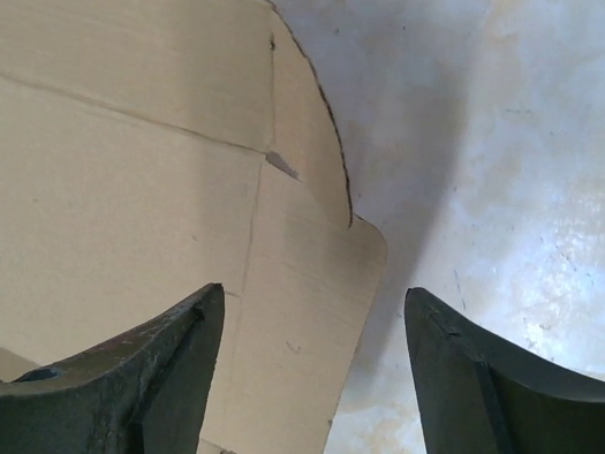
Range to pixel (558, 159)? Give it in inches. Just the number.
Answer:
8.7
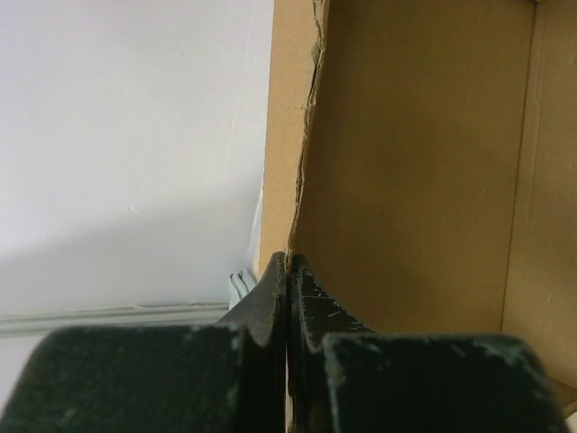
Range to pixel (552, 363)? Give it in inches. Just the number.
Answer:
8.2
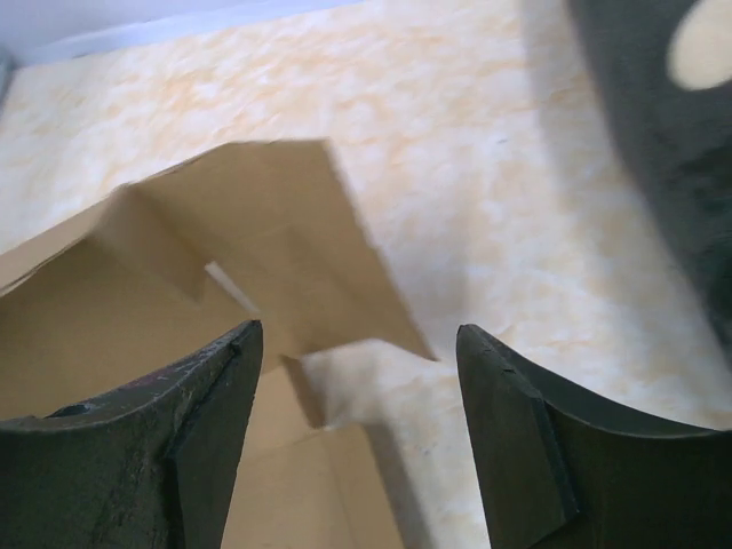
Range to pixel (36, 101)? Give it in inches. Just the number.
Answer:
25.1
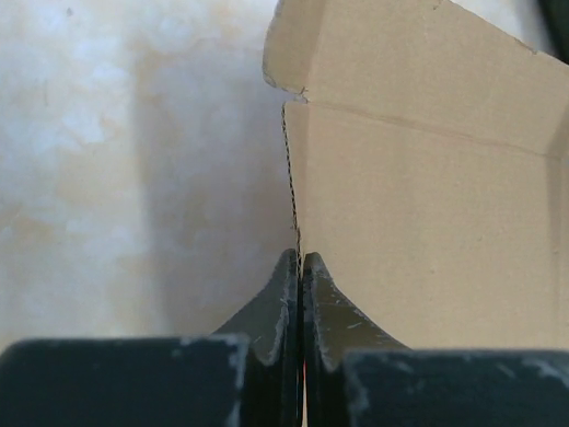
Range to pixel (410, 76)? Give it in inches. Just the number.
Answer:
8.6
